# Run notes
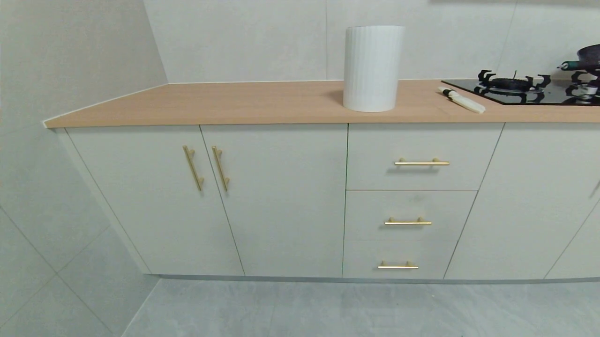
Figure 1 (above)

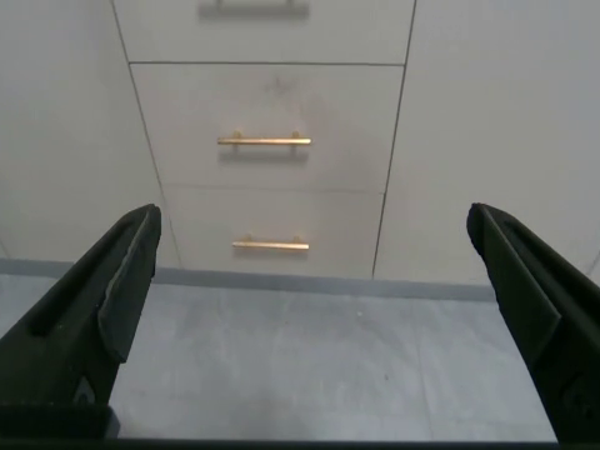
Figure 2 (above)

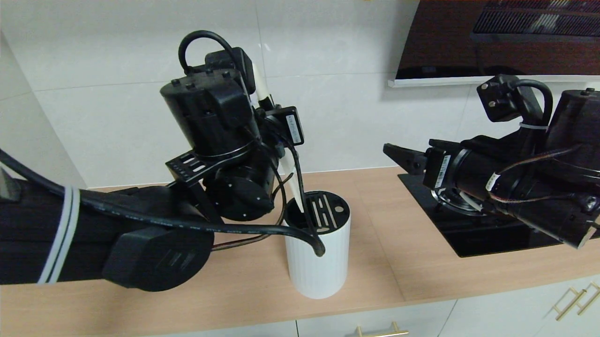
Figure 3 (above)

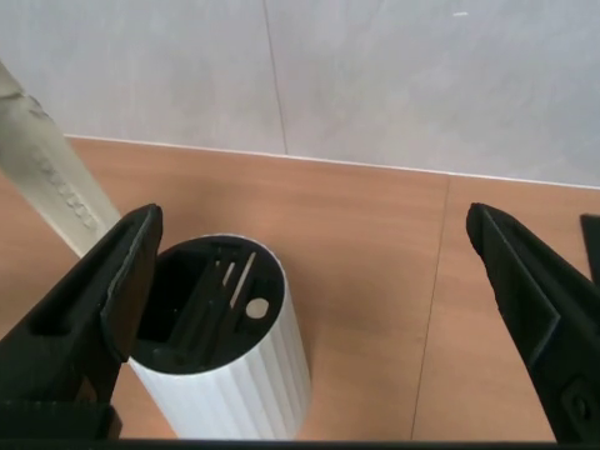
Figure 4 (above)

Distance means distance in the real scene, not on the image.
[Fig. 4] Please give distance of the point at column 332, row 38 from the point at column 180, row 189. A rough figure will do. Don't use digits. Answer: Forty centimetres.
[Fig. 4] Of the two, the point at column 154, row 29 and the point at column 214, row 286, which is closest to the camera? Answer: The point at column 214, row 286.
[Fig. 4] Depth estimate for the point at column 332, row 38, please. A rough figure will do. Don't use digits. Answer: Sixty-one centimetres.
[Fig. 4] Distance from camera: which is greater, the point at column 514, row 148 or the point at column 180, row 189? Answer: The point at column 180, row 189.
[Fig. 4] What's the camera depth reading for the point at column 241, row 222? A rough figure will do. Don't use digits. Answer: Seventy-two centimetres.
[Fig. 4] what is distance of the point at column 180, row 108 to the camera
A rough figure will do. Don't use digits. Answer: Eighty centimetres.
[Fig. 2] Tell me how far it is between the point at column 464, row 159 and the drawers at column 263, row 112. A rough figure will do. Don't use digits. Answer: Thirty-three centimetres.
